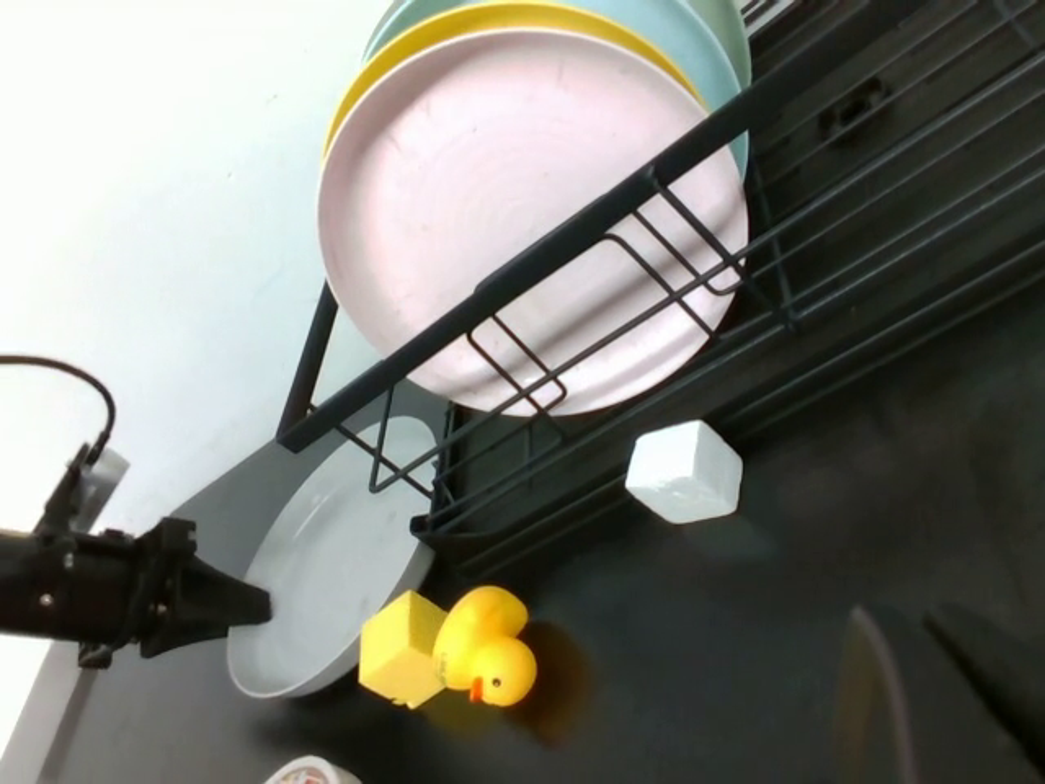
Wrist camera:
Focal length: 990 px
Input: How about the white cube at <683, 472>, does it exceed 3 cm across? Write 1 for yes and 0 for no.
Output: 1
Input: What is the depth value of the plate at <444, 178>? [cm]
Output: 43.6 cm.
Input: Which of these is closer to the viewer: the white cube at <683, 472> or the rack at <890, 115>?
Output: The white cube.
